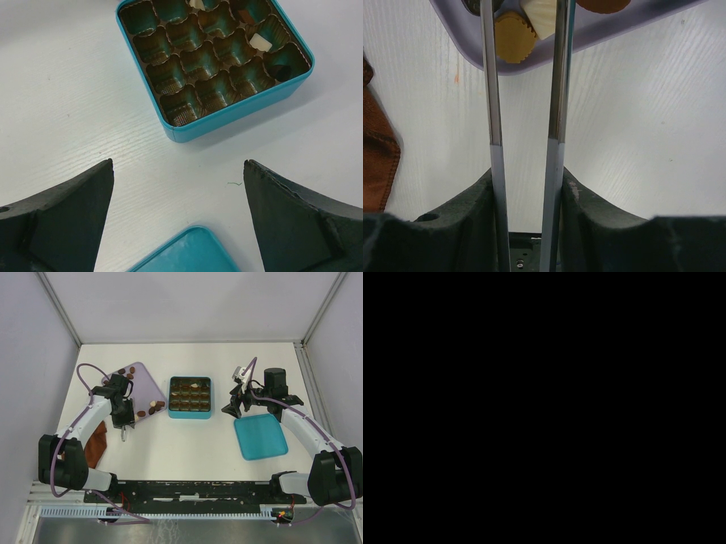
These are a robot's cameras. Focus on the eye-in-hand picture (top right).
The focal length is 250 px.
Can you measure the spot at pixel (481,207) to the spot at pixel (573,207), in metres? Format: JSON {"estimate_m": 0.031}
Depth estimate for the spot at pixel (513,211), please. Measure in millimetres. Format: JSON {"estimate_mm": 285}
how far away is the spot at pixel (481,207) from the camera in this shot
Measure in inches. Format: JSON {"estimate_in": 3.2}
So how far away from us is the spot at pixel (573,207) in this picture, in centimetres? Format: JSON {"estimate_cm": 8.4}
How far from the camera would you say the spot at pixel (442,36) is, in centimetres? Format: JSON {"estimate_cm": 16.3}
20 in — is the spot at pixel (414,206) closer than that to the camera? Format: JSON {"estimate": true}
